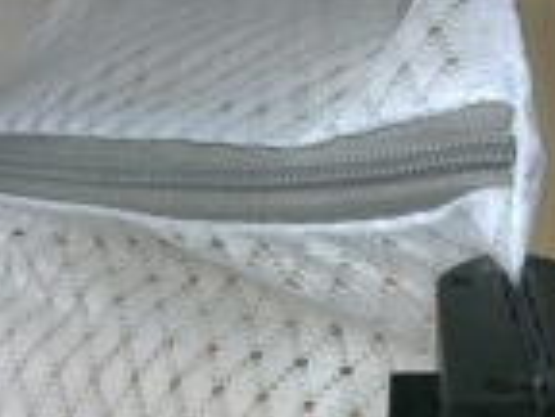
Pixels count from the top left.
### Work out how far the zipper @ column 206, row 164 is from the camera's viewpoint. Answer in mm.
173 mm

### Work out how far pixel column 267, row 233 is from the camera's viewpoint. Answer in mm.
158 mm

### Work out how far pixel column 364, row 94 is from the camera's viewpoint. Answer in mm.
174 mm

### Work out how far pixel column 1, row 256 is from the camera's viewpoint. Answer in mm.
170 mm

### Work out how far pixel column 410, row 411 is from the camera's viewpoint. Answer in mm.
86 mm

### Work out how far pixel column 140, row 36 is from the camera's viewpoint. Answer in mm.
204 mm

